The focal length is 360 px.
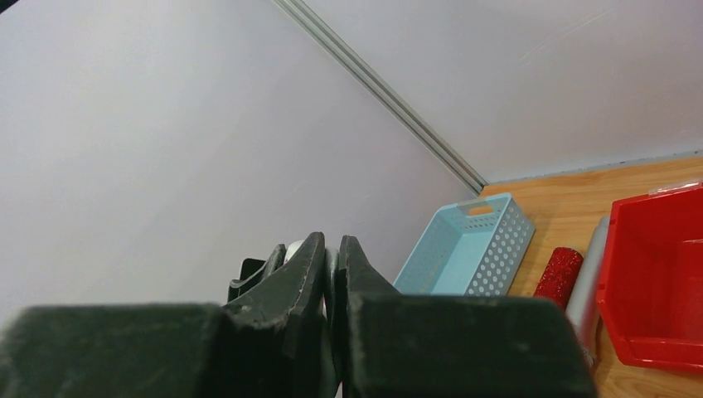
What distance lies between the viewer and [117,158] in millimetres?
658

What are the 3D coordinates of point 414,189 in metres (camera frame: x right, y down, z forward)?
(0.159, -0.018, 0.859)

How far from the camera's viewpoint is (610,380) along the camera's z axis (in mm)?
379

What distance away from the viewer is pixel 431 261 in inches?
29.75

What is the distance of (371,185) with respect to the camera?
0.824 m

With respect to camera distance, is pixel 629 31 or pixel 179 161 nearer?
pixel 629 31

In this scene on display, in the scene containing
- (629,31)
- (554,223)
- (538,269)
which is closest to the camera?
(629,31)

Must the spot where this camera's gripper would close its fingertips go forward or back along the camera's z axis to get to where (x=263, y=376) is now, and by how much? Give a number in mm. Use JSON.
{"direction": "back", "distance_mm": 99}

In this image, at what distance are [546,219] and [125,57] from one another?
0.837 m

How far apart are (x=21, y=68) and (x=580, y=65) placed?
0.917 metres

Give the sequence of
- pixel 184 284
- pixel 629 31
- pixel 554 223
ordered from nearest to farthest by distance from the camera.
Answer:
1. pixel 629 31
2. pixel 554 223
3. pixel 184 284

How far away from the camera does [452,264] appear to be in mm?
752

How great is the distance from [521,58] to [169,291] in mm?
736

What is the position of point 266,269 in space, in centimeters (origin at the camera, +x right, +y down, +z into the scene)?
(-5.2, 4.7, 22.7)

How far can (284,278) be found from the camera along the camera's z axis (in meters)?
0.093

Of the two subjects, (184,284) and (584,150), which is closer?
(584,150)

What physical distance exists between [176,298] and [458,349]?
744 mm

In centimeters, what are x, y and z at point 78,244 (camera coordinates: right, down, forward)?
(-48.0, 8.4, 62.7)

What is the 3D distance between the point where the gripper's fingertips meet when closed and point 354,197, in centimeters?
65.9

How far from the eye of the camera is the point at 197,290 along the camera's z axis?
0.686m

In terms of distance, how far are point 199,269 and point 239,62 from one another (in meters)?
0.433

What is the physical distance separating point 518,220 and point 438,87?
0.312 m

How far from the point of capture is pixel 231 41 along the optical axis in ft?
2.444

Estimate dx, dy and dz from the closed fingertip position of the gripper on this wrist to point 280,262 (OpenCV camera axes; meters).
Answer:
(-0.034, 0.021, 0.064)

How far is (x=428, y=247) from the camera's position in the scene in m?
0.759

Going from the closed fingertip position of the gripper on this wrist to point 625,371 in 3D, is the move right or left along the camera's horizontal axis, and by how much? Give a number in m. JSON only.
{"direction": "right", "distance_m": 0.301}

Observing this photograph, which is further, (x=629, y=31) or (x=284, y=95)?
(x=284, y=95)
